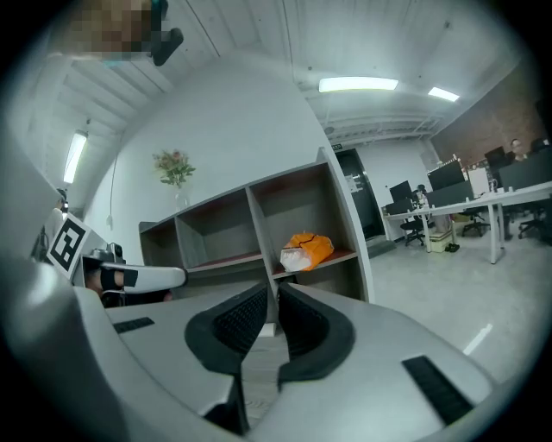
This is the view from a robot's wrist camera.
**Estimate the distance from the camera to the surface at (388, 205). Reply in plain English.**
That's 2.530 meters.

**Estimate depth: the pack seen at (304, 250). Reply in plain English.**
The pack seen at (304, 250) sits about 0.337 meters away.

**between the surface at (206, 138) and the surface at (260, 277) which is further from camera
Reply in plain English.**
The surface at (206, 138) is further.

**camera to the surface at (381, 257) longer than camera to the surface at (354, 160)? Answer yes or no.**
no

**Could you estimate how far the surface at (163, 154) is from the camera? Reply in plain English.**
0.421 meters from the camera.

**If you stretched a string from the surface at (206, 138) straight to the pack seen at (304, 250), how long would it be? Reply in plain English.**
They're about 0.735 meters apart.

**How far away from the viewer does the surface at (303, 99) sit? Reply in plain English.**
Looks like 0.528 meters.

